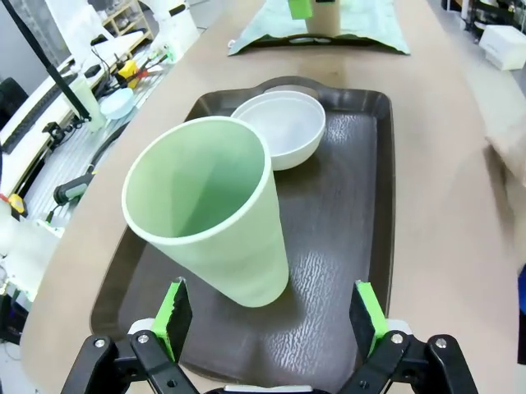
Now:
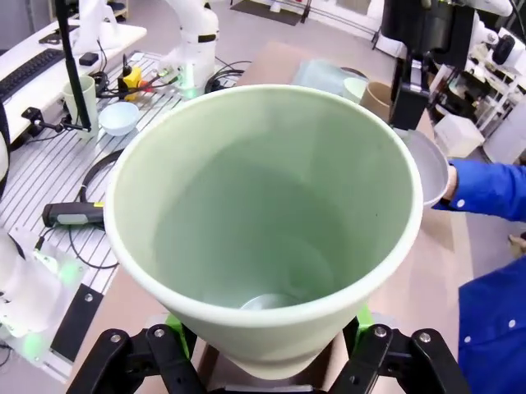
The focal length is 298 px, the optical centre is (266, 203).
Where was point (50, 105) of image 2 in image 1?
[64, 116]
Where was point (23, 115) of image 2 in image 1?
[43, 131]
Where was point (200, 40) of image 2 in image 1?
[172, 14]
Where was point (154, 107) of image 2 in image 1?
[152, 86]
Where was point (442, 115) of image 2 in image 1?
[482, 30]
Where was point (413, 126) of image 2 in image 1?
out of view
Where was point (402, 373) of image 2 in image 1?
on the gripper
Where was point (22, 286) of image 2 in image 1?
[16, 239]
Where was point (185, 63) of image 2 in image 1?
[168, 40]
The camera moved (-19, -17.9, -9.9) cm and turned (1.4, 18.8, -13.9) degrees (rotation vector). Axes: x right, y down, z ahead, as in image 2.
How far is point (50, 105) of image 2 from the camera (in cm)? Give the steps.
Same point in image 1: (64, 116)
Lens distortion: too large to triangulate
Depth by eye ≈ 68.9 cm
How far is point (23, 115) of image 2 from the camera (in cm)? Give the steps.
Same point in image 1: (43, 131)
Lens distortion: too large to triangulate
Depth by eye ≈ 62.3 cm
